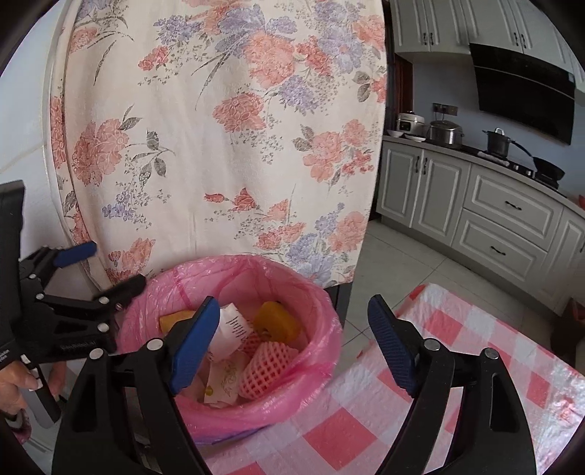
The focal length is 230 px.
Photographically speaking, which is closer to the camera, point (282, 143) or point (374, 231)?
point (282, 143)

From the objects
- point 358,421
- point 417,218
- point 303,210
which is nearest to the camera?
point 358,421

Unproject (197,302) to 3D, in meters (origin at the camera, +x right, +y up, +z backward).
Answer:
(-0.153, -0.096, -0.325)

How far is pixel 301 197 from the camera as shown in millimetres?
448

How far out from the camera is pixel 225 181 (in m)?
0.359

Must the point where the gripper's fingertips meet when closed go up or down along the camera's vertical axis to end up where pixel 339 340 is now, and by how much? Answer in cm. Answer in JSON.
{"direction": "down", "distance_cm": 5.2}

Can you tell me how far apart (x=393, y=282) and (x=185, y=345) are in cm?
138.3

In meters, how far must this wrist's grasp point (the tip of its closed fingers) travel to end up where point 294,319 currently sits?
0.184

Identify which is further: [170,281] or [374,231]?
[374,231]

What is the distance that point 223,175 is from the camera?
0.353 meters

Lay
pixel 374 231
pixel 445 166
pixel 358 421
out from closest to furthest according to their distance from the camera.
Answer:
pixel 358 421 → pixel 445 166 → pixel 374 231

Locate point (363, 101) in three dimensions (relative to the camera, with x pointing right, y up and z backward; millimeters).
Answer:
(164, 329, -437)

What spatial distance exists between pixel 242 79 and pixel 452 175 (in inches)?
58.95

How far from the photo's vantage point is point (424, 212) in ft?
4.938

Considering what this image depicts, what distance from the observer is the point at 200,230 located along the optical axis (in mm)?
372

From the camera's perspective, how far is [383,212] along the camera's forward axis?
1860 millimetres

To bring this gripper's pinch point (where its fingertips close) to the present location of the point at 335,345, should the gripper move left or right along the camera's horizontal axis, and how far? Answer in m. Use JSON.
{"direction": "right", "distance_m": 0.035}

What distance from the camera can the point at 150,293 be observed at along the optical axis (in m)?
0.251

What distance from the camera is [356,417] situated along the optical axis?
7.09 inches

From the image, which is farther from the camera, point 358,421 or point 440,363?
point 358,421

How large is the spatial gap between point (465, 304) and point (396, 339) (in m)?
0.342

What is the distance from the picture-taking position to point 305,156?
42.0 cm

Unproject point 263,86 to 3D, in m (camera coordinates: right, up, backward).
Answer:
(-0.050, 0.249, -0.299)

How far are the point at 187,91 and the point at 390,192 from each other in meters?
1.755

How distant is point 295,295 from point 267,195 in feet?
0.629

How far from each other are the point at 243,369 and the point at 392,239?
169.7 cm

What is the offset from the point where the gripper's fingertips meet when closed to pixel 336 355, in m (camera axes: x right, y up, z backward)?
(0.035, -0.060, -0.042)
